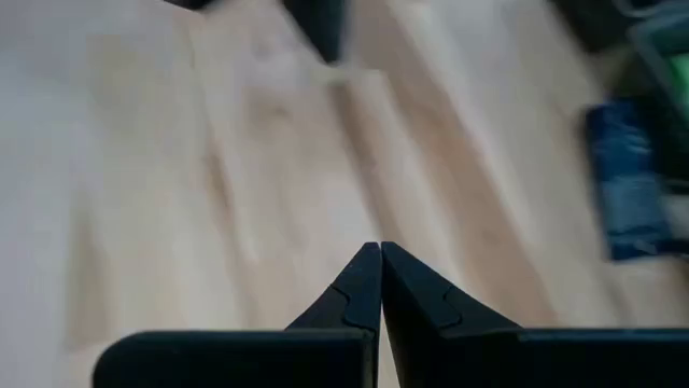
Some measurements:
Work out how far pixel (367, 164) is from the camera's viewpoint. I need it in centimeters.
25.0 centimeters
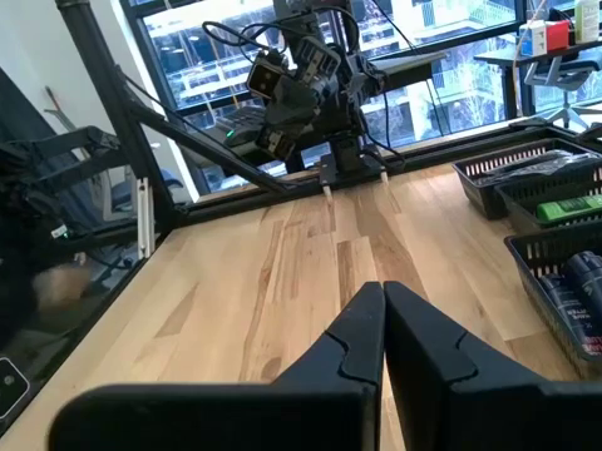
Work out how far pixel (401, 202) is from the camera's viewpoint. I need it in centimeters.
61.6 centimeters
